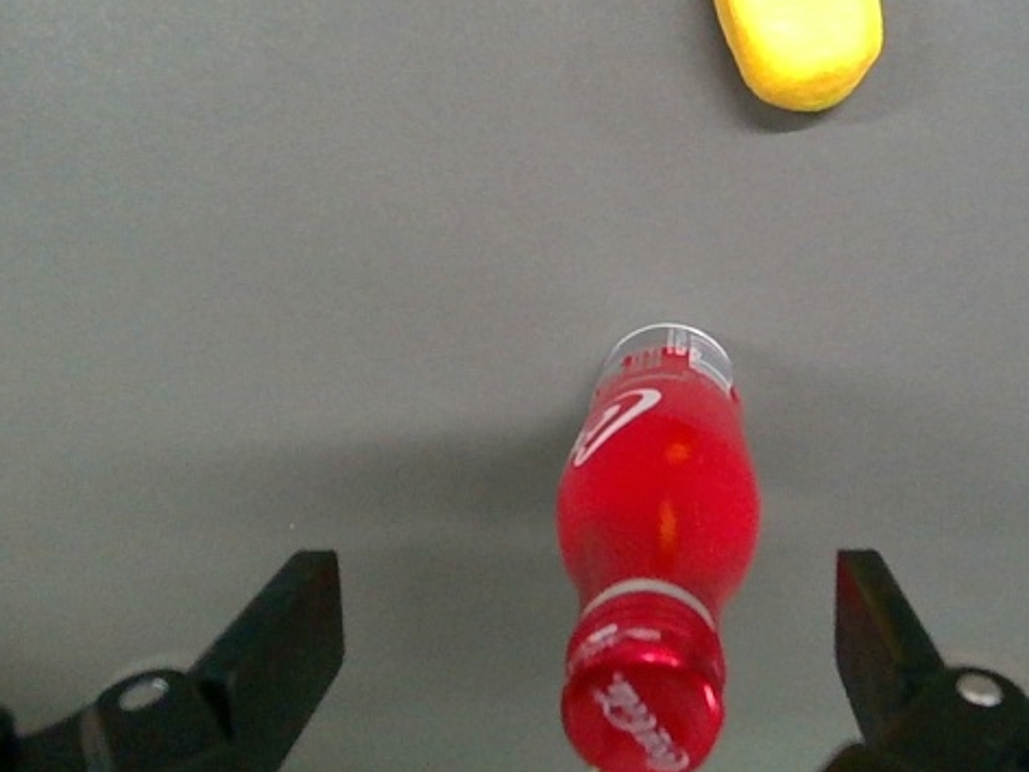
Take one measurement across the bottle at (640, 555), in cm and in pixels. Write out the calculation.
Actual span ≈ 4.3 cm
Edge pixels: (561, 555), (753, 555)
Span in the image = 753 - 561 = 192 px
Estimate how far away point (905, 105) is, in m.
0.301
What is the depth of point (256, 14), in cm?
30.4
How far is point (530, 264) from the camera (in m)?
0.316
